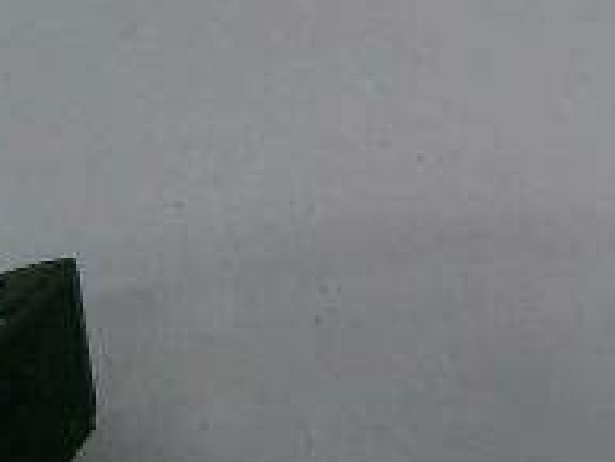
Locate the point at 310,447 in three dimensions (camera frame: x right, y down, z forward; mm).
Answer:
(1, 33, 103)

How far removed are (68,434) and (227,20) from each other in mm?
97

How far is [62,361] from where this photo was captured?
0.273ft

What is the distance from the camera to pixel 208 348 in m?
0.11

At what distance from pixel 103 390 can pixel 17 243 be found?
0.03 metres

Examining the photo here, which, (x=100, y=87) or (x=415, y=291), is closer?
(x=415, y=291)

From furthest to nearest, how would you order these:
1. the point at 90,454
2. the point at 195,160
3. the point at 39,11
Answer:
the point at 39,11 → the point at 195,160 → the point at 90,454

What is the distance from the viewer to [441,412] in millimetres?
107

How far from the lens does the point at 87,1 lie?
0.512 ft

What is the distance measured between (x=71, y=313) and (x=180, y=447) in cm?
3.0

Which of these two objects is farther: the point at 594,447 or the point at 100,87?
the point at 100,87

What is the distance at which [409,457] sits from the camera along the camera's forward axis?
0.337 feet

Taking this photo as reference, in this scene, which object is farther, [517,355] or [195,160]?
[195,160]

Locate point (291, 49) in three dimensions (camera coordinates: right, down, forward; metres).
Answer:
(-0.003, -0.039, 0.152)

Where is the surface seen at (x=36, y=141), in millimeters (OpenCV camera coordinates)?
(-49, -16, 134)

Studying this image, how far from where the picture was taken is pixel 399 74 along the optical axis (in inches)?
5.87

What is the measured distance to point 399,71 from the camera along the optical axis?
0.491 ft

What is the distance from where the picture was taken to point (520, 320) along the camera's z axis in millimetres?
117

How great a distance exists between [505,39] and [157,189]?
0.283 feet

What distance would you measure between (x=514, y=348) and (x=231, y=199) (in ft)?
0.19

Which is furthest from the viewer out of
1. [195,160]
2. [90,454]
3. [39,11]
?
[39,11]

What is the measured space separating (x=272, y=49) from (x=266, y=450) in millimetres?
86

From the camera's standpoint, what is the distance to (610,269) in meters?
0.12
